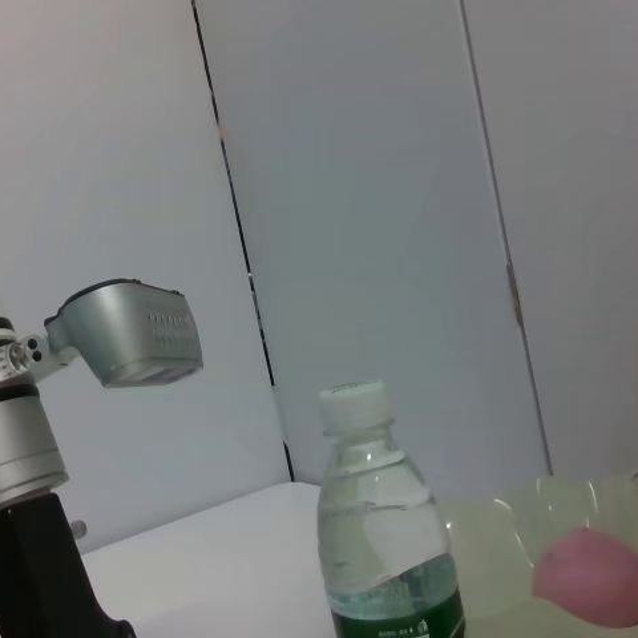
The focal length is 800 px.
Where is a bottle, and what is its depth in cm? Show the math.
Pixel: (386, 561)
Opposite edges: (318, 526), (434, 505)
Size in pixels = √((434 - 318)² + (526 - 505)²) = 118 px
Physical size ≈ 5.3 cm
Depth = focal length × physical size / size in pixels = 800 × 5.3 / 118 = 35.9 cm
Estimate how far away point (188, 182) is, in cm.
91.8
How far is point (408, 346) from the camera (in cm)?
72.2
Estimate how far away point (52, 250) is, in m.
0.844
